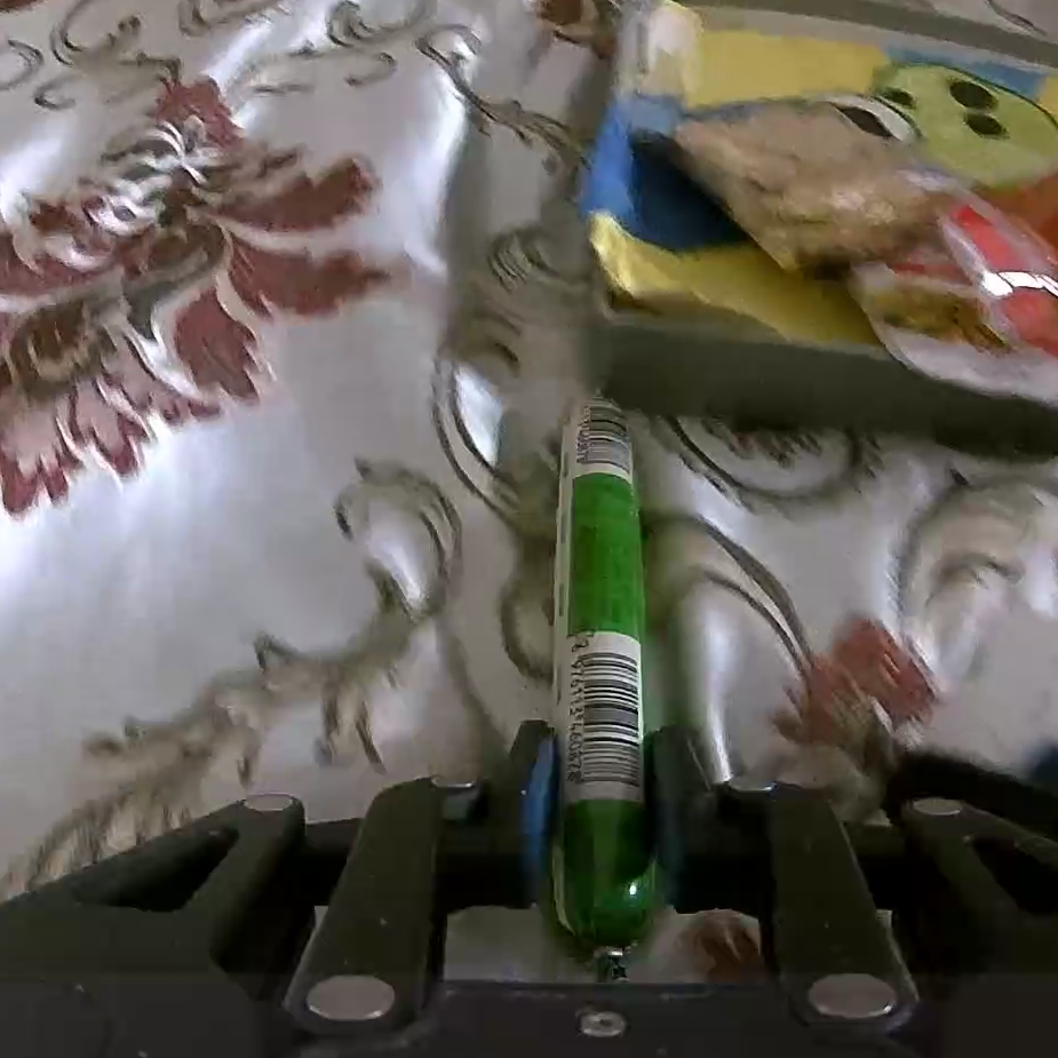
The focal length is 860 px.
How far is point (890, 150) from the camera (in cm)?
26.5
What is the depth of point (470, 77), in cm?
30.3
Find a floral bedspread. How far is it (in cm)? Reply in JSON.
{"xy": [133, 270], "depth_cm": 20.1}
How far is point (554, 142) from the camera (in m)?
0.29
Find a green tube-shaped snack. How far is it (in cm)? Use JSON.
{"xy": [603, 878], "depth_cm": 11.7}
